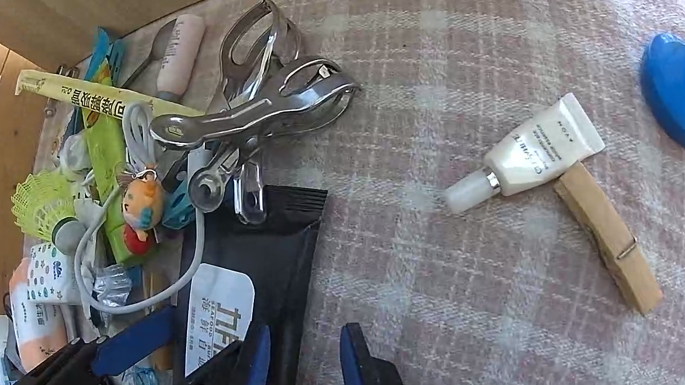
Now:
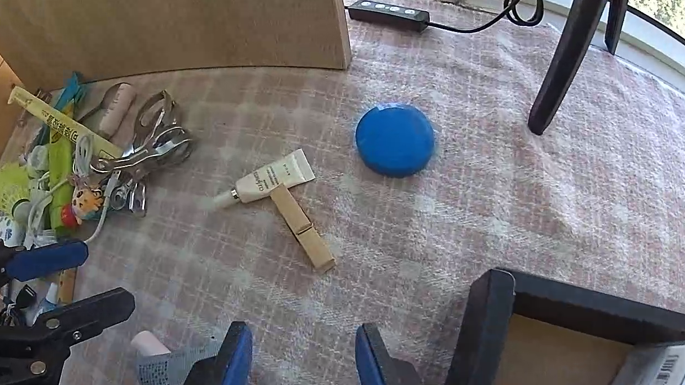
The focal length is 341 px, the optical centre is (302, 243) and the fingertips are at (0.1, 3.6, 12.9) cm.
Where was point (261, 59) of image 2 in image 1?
out of view
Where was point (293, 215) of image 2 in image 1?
[612, 223]
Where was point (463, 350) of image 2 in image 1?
out of view
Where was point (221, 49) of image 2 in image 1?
out of view
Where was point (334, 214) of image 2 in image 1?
[642, 213]
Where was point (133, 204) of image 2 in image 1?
[243, 201]
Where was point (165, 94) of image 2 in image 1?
[272, 6]
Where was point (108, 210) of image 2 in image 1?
[200, 215]
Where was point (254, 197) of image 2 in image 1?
[525, 185]
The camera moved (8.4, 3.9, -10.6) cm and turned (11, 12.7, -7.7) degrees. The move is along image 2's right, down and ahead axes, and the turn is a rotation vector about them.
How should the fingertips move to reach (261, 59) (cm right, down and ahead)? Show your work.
Same point in image 1: out of view, so can't triangulate
Depth ~ 24.7 cm
Right of the camera ~ -3.3 cm
Down from the camera ~ -15.0 cm
Offset = (right, down, depth) - fingertips = (-3.3, -15.0, 24.7) - (0.1, 3.6, 12.9) = (-3.4, -18.6, 11.8) cm
Between the fingers? no
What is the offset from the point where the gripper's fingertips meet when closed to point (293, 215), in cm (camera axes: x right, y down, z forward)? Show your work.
Same point in image 1: (612, 223)
Lens distortion: too large to triangulate
Depth ~ 20.0 cm
Right of the camera = (x - centre x) * depth / focal length = (293 - 302) * 20.0 / 341 = -0.5 cm
Down from the camera = (y - centre y) * depth / focal length = (215 - 243) * 20.0 / 341 = -1.6 cm
Offset = (right, down, depth) - fingertips = (-0.5, -1.6, 20.0) - (0.1, 3.6, 12.9) = (-0.6, -5.2, 7.1) cm
Between the fingers? no
